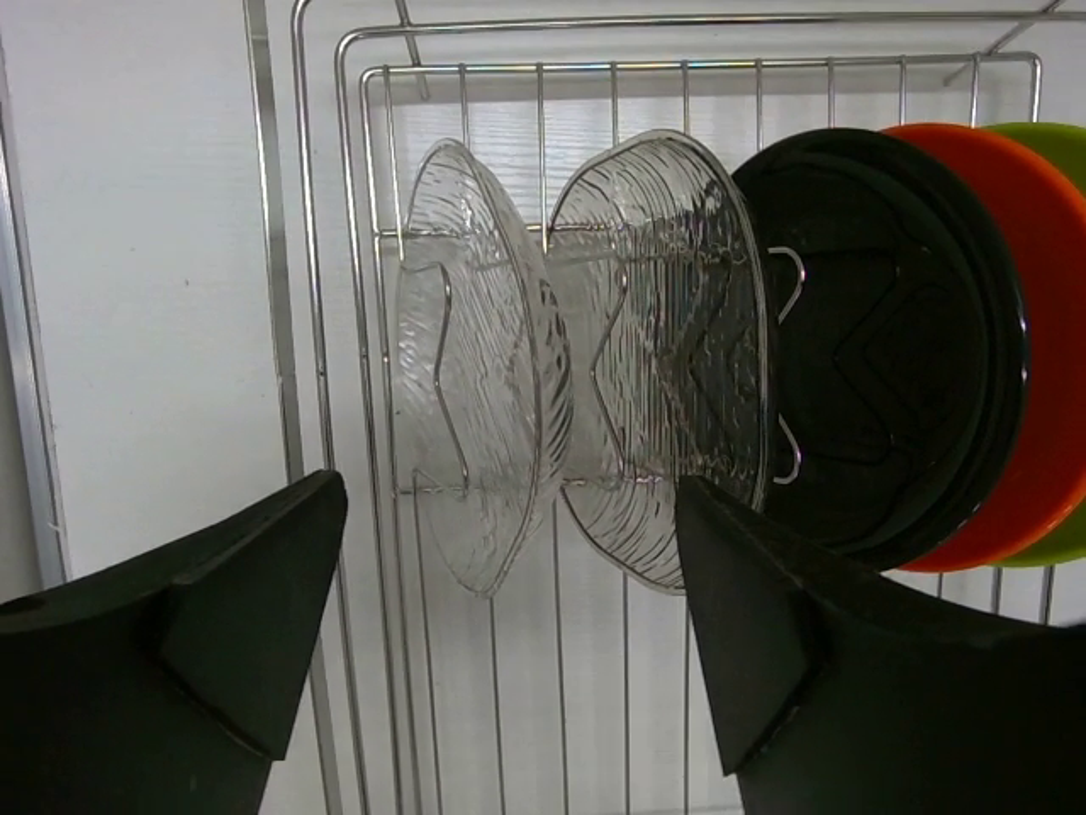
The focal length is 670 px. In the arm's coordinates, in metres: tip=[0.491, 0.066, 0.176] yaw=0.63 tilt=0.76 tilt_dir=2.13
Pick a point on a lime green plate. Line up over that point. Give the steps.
Lime green plate: pixel (1066, 542)
Where the gripper would land: (502, 449)
Gap right in the picture: about 0.176 m
Gap up in the picture: about -0.030 m
Picture right, in the arm's axes = (cos(yaw), sin(yaw)) = (cos(0.63), sin(0.63)) = (0.808, 0.589)
Picture up, in the arm's axes = (-sin(yaw), cos(yaw)) = (-0.589, 0.808)
Move = gap right * picture right + gap up * picture up = 0.176 * (0.808, 0.589) + (-0.030) * (-0.589, 0.808) = (0.160, 0.079) m
Goal = tip + move = (0.491, 0.066) + (0.160, 0.079) = (0.651, 0.145) m
Distance to move = sqrt(0.160^2 + 0.079^2) = 0.178 m
Lined up before moving (within 0.02 m)? 0.178 >= 0.02, so no
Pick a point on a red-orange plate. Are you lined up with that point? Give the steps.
Red-orange plate: pixel (1056, 323)
Where the gripper would land: (502, 449)
Gap right in the picture: about 0.147 m
Gap up in the picture: about 0.037 m
Picture right, in the arm's axes = (cos(yaw), sin(yaw)) = (cos(0.63), sin(0.63)) = (0.808, 0.589)
Picture up, in the arm's axes = (-sin(yaw), cos(yaw)) = (-0.589, 0.808)
Move = gap right * picture right + gap up * picture up = 0.147 * (0.808, 0.589) + 0.037 * (-0.589, 0.808) = (0.097, 0.116) m
Goal = tip + move = (0.491, 0.066) + (0.097, 0.116) = (0.588, 0.182) m
Distance to move = sqrt(0.097^2 + 0.116^2) = 0.151 m
Lined up (within 0.02 m)? 0.151 >= 0.02, so no
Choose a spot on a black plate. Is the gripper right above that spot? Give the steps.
Black plate: pixel (883, 340)
Where the gripper would land: (502, 449)
Gap right in the picture: about 0.127 m
Gap up in the picture: about 0.032 m
Picture right, in the arm's axes = (cos(yaw), sin(yaw)) = (cos(0.63), sin(0.63)) = (0.808, 0.589)
Picture up, in the arm's axes = (-sin(yaw), cos(yaw)) = (-0.589, 0.808)
Move = gap right * picture right + gap up * picture up = 0.127 * (0.808, 0.589) + 0.032 * (-0.589, 0.808) = (0.084, 0.101) m
Goal = tip + move = (0.491, 0.066) + (0.084, 0.101) = (0.575, 0.167) m
Distance to move = sqrt(0.084^2 + 0.101^2) = 0.131 m
Lined up (within 0.02 m)? 0.131 >= 0.02, so no
